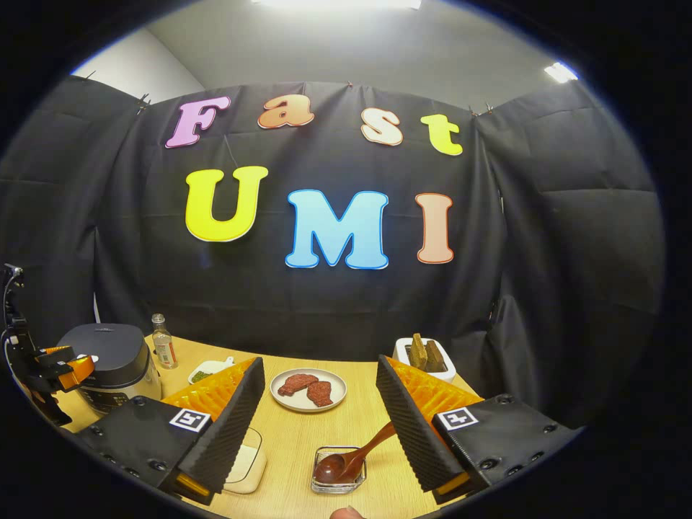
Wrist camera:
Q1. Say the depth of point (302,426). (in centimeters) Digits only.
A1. 37.3

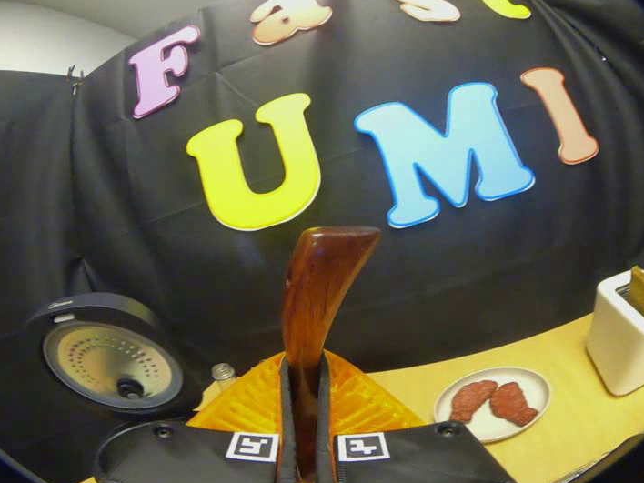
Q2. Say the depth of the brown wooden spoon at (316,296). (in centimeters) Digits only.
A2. 10.6

